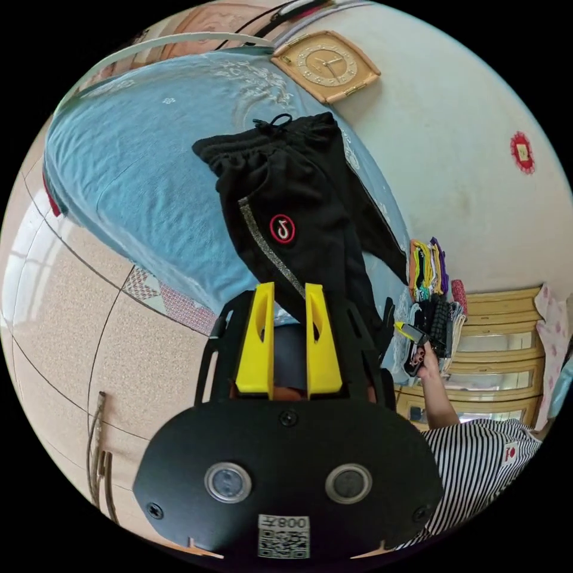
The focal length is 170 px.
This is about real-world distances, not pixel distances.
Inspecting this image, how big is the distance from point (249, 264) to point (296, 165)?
25.9 centimetres

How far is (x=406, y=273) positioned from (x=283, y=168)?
114.4 centimetres

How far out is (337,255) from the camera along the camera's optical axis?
0.44 metres

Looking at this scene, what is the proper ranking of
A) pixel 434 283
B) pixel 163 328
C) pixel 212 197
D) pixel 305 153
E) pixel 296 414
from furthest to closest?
1. pixel 434 283
2. pixel 163 328
3. pixel 305 153
4. pixel 212 197
5. pixel 296 414

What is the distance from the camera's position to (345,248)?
46.8 cm

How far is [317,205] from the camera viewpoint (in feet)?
1.28

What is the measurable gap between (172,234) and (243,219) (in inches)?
4.68

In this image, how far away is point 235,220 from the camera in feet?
0.79

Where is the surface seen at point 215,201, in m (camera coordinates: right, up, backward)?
(-0.126, 0.152, -0.248)

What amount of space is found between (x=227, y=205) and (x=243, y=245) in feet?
0.23

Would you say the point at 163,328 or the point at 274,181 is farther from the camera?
the point at 163,328

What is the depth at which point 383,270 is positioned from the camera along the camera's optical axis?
0.72 metres

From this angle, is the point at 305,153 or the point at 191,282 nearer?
the point at 191,282

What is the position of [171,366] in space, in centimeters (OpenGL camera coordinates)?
(-65.9, -42.7, -74.9)

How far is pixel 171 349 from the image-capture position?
758mm

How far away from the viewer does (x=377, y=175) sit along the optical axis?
0.85 metres

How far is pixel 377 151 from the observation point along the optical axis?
2.664 ft

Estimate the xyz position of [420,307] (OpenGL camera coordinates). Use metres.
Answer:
(0.989, -0.129, -1.020)

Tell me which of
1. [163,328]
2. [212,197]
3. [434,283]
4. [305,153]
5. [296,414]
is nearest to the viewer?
[296,414]

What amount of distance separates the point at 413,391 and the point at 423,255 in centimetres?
160.3

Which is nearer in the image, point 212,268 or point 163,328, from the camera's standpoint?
point 212,268

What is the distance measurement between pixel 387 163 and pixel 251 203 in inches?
48.22

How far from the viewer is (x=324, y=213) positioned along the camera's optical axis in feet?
1.34
